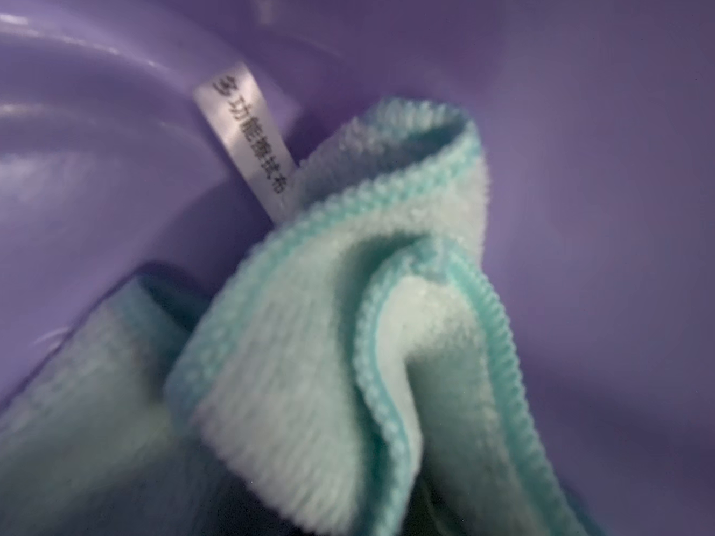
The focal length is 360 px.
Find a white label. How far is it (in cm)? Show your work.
Position in the image: (231, 102)
Endpoints: (231, 159), (278, 130)
Apparent size = sqrt((278 - 231)^2 + (159 - 130)^2) = 55 px
Physical size: about 1.3 cm
Depth = focal length * physical size / apparent size = 360 * 1.3 / 55 = 8.5 cm
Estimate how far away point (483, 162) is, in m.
0.067
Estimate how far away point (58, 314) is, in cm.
8.3
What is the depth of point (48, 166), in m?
0.070
